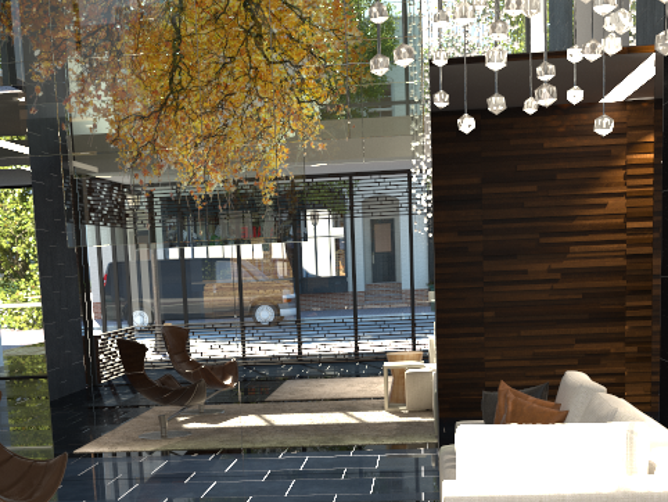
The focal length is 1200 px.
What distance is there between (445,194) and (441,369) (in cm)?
160

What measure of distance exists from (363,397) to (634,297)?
380cm

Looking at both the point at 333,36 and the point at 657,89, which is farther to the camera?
the point at 657,89

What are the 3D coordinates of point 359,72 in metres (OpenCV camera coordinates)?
(0.15, -1.04, 7.55)

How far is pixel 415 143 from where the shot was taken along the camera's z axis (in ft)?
27.7

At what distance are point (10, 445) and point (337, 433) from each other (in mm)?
3641

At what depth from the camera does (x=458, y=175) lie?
11.3 metres

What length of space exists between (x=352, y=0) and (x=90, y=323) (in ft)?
9.50

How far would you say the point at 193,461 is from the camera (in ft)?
28.0

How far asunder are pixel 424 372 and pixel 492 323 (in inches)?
118

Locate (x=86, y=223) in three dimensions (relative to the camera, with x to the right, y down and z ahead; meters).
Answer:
(-1.56, -0.16, 7.67)

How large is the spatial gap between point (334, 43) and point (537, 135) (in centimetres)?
414

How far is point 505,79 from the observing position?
377 inches

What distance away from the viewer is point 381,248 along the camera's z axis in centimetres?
845

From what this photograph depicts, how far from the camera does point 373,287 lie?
8.45 metres

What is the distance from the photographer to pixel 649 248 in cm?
1119

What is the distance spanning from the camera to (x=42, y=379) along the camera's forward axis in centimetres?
1751

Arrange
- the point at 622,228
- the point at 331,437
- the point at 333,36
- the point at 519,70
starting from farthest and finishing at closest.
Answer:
1. the point at 622,228
2. the point at 519,70
3. the point at 331,437
4. the point at 333,36

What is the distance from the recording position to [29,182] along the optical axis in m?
17.2

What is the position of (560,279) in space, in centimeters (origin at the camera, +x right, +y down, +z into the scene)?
(209, 28, 1127)

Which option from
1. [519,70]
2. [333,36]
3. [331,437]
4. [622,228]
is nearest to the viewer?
[333,36]

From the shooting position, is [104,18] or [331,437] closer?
[104,18]

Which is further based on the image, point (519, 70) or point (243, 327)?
point (519, 70)
